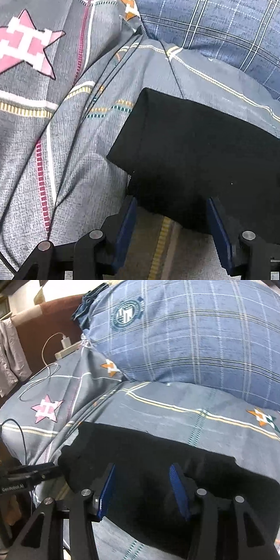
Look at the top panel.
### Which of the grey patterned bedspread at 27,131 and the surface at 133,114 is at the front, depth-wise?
The grey patterned bedspread at 27,131.

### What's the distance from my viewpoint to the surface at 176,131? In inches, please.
Roughly 6.7in.

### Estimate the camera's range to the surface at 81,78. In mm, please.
Roughly 199mm.

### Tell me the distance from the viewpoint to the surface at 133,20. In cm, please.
Roughly 34.2cm.

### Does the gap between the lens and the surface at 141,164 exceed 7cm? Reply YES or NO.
YES.

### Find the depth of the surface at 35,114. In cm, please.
Roughly 14.5cm.

